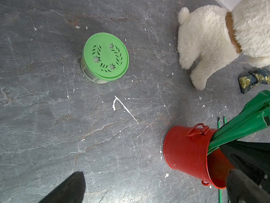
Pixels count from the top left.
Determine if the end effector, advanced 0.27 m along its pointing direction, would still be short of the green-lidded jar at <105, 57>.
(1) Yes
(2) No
(2) No
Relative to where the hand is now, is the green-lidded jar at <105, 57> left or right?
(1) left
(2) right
(1) left
